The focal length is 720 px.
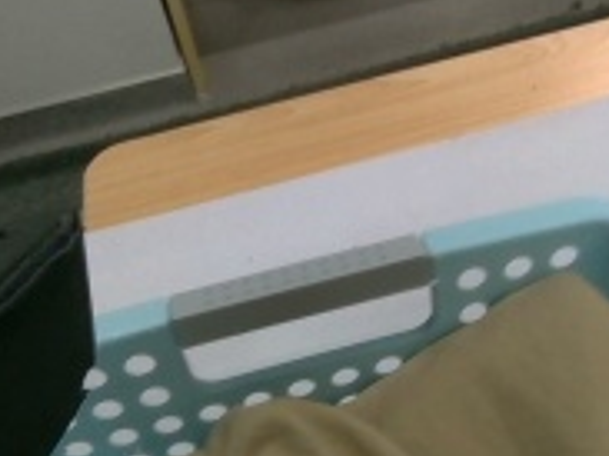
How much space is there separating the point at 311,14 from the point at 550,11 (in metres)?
0.53

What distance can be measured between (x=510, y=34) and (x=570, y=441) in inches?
56.59

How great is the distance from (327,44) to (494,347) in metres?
1.42

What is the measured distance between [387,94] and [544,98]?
0.305 feet

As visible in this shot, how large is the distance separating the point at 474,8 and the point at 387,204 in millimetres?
1365

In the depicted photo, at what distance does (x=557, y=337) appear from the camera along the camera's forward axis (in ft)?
0.66

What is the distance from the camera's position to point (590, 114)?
0.38m

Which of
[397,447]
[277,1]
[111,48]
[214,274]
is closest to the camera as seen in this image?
[397,447]

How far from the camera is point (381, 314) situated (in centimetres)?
30.5

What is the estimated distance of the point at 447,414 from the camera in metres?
0.22

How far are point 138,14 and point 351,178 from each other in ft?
3.62

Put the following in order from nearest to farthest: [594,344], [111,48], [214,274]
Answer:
[594,344] → [214,274] → [111,48]

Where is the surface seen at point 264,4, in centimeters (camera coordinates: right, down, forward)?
(-9.5, -53.8, 172.4)

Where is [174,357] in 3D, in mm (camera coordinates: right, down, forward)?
(-39, 39, 223)

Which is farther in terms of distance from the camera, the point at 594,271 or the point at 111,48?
the point at 111,48

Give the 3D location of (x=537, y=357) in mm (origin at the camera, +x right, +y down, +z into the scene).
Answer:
(65, 36, 201)

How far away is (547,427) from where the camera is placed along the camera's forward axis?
0.19 meters

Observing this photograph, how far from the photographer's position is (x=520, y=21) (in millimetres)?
1524

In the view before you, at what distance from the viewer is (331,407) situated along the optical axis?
0.23m

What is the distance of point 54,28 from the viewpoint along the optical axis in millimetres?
1325

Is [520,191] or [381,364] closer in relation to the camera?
[381,364]

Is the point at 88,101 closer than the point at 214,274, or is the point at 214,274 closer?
the point at 214,274

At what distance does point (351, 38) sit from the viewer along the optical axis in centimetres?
157.1
